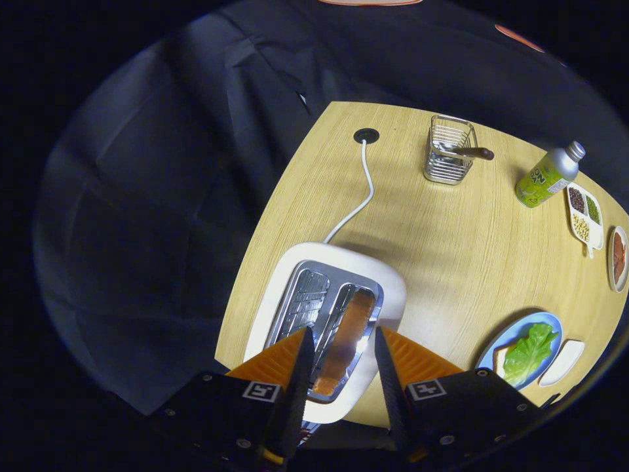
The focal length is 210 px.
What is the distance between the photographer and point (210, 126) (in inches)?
24.46

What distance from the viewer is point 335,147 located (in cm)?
47.0

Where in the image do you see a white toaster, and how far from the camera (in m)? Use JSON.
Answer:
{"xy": [390, 288], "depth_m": 0.169}

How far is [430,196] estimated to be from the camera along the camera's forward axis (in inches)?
13.90

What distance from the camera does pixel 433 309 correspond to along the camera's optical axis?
11.50 inches

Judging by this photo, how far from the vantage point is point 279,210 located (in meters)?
0.460

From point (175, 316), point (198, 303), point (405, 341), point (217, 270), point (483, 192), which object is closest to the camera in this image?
point (405, 341)

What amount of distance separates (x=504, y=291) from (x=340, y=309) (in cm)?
30.7

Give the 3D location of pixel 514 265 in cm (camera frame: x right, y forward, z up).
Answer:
(34.9, 25.4, -5.7)

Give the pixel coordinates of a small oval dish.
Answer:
(618,259)

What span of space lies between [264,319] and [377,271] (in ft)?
0.432

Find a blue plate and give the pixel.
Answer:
(525, 328)

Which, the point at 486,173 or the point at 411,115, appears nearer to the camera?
the point at 486,173

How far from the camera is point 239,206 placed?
2.853 feet

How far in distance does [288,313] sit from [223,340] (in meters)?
0.335

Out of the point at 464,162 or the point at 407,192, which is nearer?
the point at 464,162

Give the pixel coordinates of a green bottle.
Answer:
(546,176)

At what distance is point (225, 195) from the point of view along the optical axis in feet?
2.617

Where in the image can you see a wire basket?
[448,160]

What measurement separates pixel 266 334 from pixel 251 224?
0.794m

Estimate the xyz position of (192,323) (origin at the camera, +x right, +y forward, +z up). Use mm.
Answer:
(-467, 642, -357)

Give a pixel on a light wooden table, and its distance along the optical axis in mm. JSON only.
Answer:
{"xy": [442, 249], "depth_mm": 317}

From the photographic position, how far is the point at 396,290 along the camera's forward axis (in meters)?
0.168
